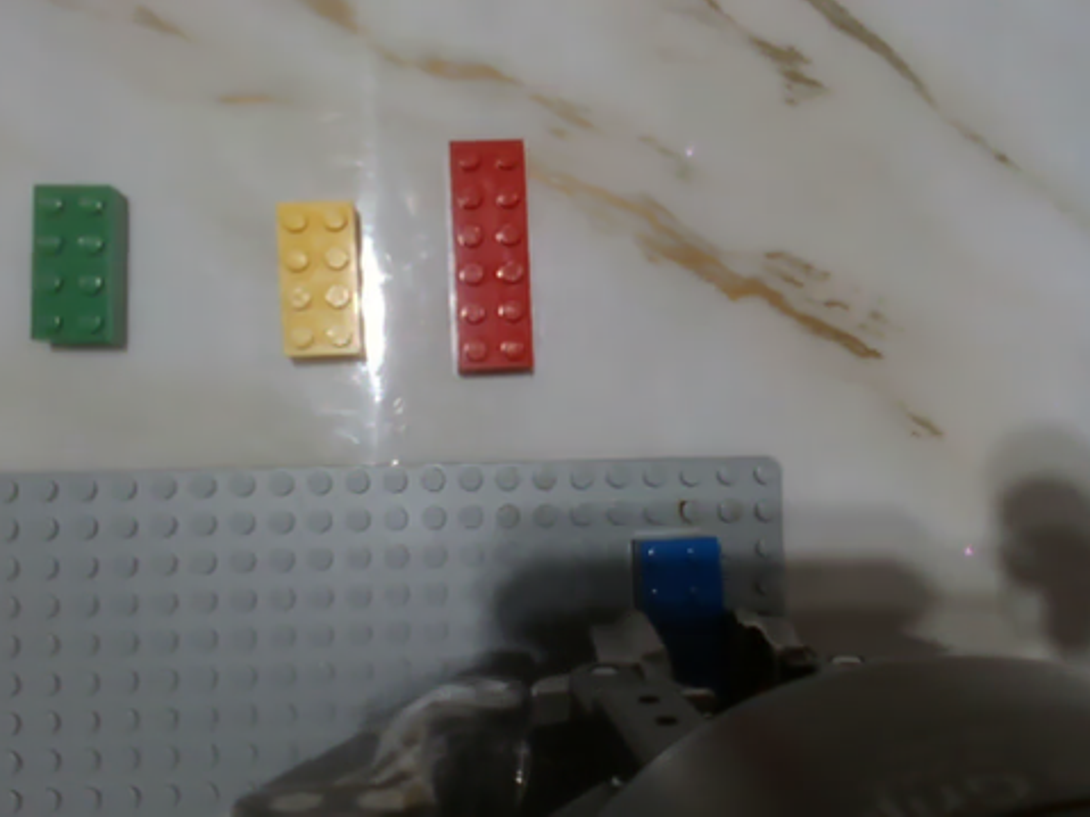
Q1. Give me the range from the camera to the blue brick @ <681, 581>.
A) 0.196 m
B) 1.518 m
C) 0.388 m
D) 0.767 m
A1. A

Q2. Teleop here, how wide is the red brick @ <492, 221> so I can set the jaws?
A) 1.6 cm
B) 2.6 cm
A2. A

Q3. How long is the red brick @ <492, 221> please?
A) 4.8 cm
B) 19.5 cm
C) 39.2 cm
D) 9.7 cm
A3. A

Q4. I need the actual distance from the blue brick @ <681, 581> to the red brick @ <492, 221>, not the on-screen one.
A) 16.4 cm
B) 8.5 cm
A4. B

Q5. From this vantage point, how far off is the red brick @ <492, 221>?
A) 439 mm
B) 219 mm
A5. B

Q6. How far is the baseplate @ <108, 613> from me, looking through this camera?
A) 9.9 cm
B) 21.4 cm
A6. B

